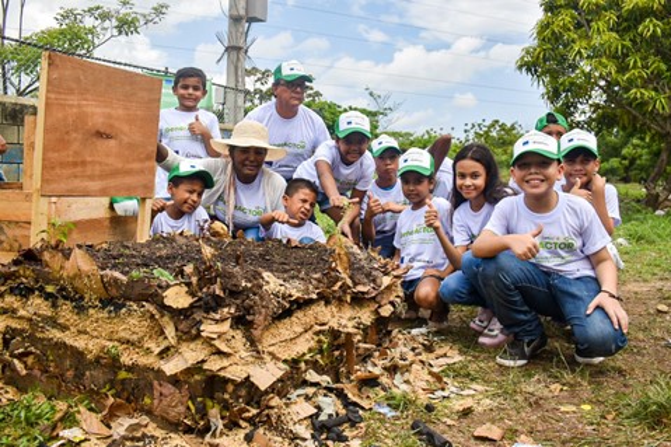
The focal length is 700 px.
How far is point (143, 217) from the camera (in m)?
4.145
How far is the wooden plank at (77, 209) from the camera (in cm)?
372.3
